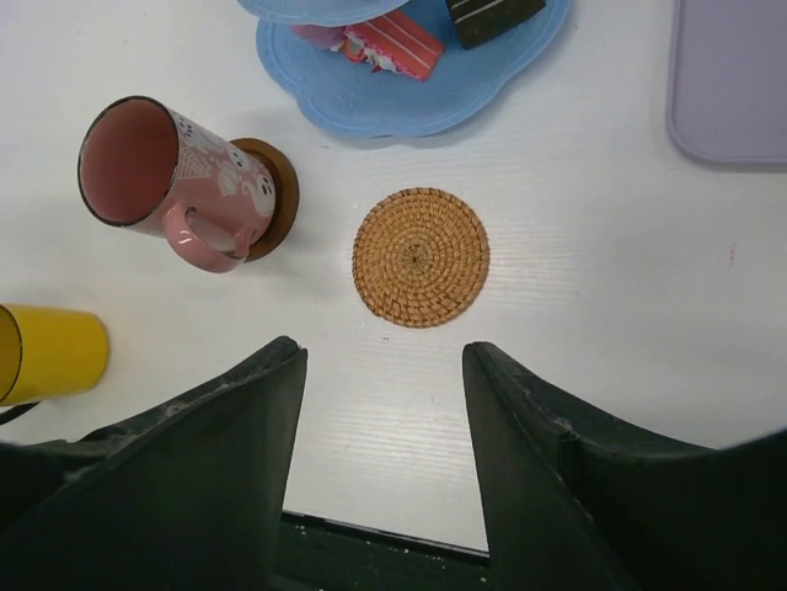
### Swinging the camera to the right, is the yellow mug lost from view earlier or later than the middle of the current shot?
a: later b: earlier
b

### If the camera turned toward the yellow mug and badly overshot, from which edge of the view would the yellow mug leave, left or right?
a: left b: right
b

